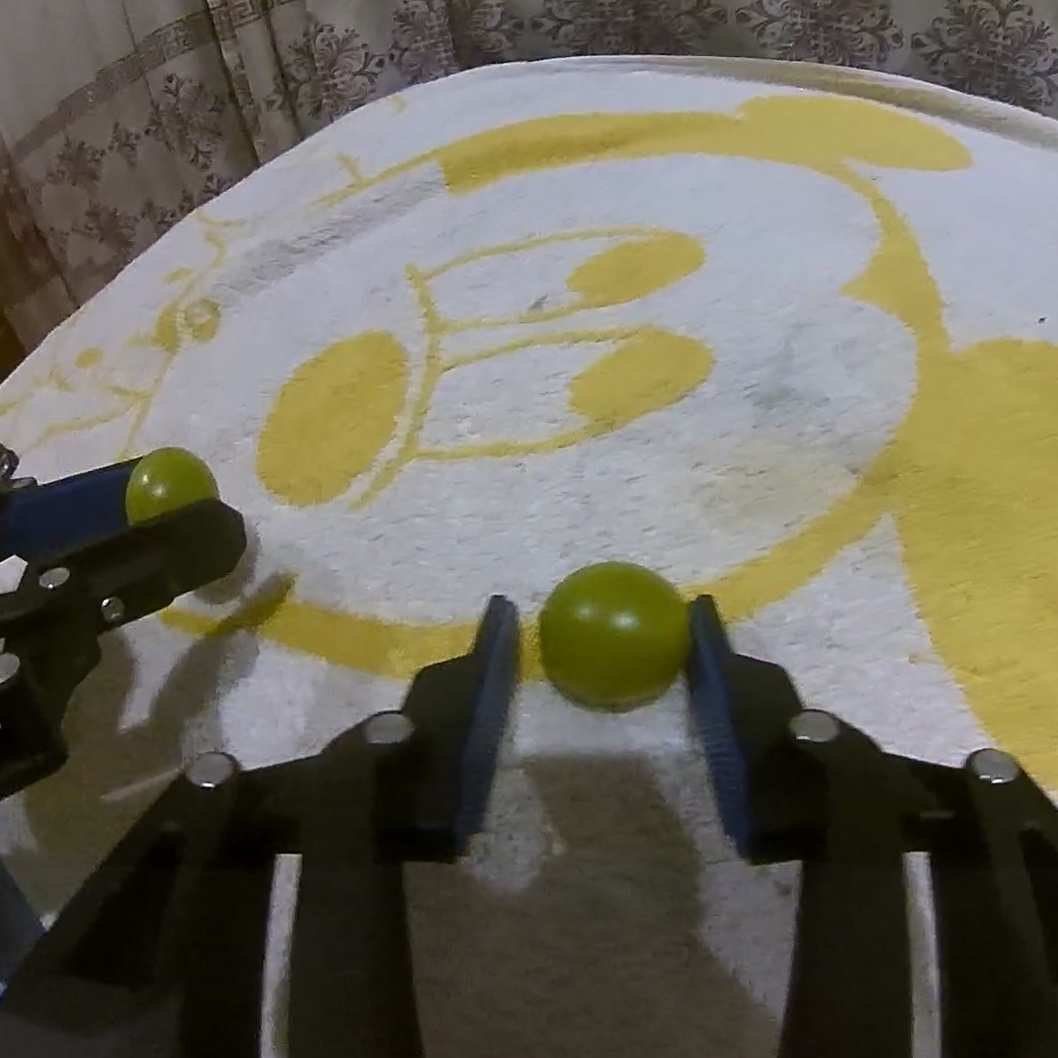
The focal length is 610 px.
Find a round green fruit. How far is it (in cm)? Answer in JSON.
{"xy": [610, 628], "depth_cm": 10.8}
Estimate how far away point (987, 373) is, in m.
0.167
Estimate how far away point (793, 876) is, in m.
0.092
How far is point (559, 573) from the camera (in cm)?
14.3
